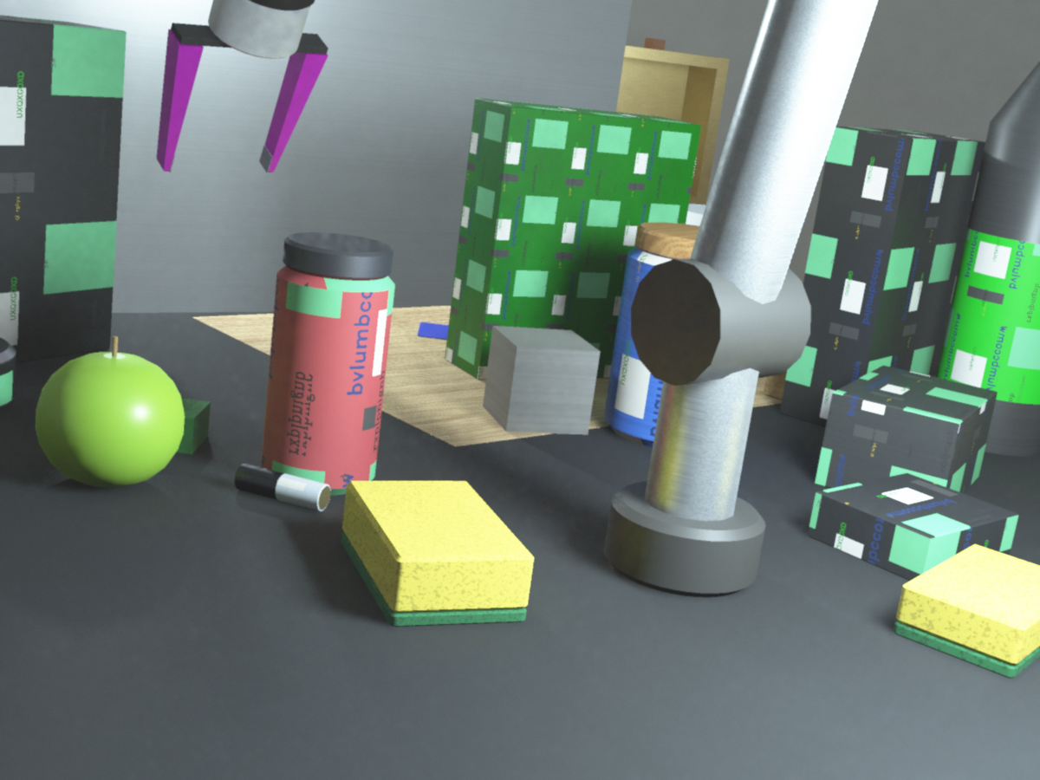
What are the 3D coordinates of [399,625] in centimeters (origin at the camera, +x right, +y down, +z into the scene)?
(-5.2, 10.1, 58.5)

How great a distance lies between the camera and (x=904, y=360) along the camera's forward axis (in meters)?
1.032

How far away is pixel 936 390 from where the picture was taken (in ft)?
2.919

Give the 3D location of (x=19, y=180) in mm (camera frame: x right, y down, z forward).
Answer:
(-318, -133, 865)

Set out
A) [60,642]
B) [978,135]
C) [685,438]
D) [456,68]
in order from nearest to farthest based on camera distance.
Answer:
[60,642] < [685,438] < [456,68] < [978,135]

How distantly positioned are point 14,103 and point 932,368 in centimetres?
70.4

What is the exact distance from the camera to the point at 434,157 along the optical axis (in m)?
1.525

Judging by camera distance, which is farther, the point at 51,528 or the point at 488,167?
the point at 488,167

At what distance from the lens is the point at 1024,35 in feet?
11.061

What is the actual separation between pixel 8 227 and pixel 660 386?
430 mm

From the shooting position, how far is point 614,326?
1.054m

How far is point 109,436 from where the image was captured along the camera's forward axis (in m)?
0.667

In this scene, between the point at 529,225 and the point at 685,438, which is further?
the point at 529,225

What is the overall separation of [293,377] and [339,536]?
9.0cm

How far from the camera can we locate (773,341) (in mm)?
644

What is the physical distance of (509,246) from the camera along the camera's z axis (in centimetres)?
98.8

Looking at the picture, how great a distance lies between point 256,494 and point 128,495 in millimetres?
65
